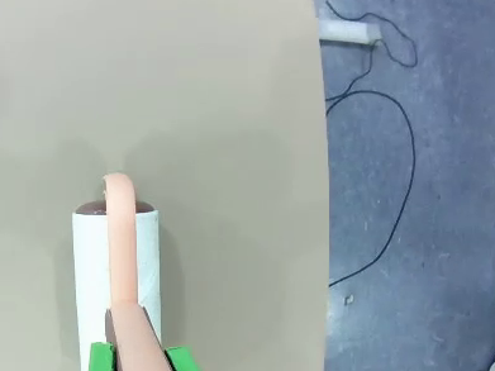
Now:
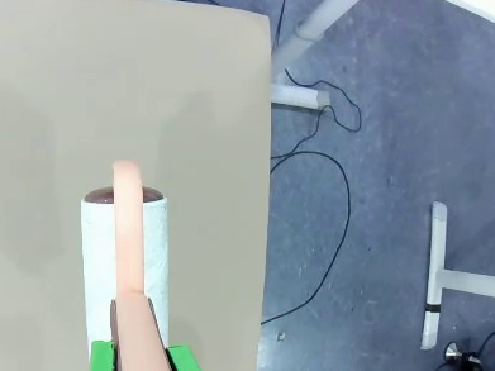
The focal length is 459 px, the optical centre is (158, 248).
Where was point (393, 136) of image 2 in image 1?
[452, 70]
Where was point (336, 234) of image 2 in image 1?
[401, 183]
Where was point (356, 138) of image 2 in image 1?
[413, 74]
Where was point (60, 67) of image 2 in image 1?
out of view
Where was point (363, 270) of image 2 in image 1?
[433, 221]
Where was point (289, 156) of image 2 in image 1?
[343, 97]
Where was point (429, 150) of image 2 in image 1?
[492, 84]
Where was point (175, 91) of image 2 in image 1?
out of view
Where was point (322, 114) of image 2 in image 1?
[374, 49]
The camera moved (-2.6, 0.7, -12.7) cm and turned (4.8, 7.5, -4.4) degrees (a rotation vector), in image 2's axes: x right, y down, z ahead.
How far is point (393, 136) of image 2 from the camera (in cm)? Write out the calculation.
Match in image 1: (452, 70)
Lens distortion: too large to triangulate
Estimated depth ≈ 139.3 cm
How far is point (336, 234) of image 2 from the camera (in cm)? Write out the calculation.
Match in image 1: (401, 183)
Lens distortion: too large to triangulate
Estimated depth ≈ 136.3 cm
